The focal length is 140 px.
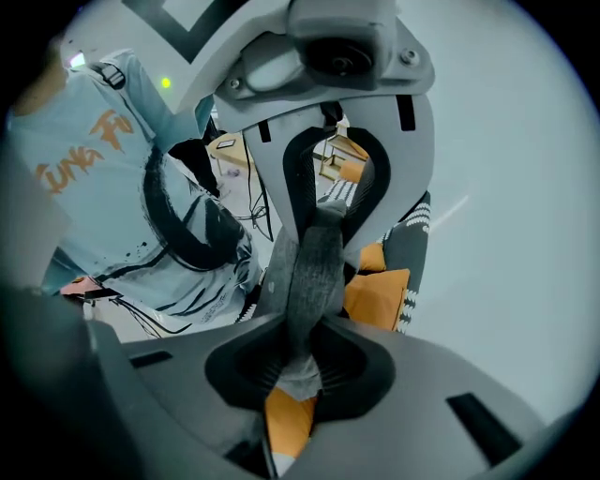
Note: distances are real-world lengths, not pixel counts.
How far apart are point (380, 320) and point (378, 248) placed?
43.8 centimetres

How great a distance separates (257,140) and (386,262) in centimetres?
87.0

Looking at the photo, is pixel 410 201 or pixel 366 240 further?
pixel 366 240

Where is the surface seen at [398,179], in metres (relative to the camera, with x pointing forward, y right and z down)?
(0.068, 0.056, -0.036)

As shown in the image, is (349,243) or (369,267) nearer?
(349,243)

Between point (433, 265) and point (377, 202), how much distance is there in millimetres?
643

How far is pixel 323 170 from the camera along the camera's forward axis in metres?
1.714

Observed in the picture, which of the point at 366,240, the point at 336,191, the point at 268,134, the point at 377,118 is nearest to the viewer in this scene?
the point at 377,118

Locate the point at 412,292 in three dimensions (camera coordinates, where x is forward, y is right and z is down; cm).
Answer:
(47.8, 45.5, 20.7)

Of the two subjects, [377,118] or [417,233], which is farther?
[417,233]

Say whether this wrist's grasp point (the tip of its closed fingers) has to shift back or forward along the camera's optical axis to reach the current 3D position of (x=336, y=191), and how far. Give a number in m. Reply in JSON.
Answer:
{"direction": "forward", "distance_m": 0.963}

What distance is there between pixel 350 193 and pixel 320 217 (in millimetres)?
1038

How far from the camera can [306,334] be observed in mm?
71

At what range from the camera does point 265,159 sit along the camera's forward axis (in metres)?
0.093

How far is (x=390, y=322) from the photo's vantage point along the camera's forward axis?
0.396 meters

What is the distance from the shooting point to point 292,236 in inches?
5.10

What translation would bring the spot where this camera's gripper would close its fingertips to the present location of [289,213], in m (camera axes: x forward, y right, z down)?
(0.008, -0.004, -0.076)

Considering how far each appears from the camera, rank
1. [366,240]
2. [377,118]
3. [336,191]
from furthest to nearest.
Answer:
1. [336,191]
2. [366,240]
3. [377,118]

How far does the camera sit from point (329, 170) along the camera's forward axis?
1.711 metres

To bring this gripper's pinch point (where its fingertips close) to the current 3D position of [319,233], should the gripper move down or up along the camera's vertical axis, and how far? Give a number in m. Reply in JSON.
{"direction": "up", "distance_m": 0.060}

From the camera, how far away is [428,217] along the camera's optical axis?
0.658m

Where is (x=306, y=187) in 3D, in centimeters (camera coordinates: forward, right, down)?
(10.7, 0.3, -4.2)

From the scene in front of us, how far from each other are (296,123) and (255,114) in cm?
2.7

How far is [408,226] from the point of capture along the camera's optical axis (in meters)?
0.735

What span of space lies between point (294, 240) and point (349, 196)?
1017 mm

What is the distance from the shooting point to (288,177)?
0.097m

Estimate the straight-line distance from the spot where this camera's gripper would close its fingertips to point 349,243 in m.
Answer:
0.069
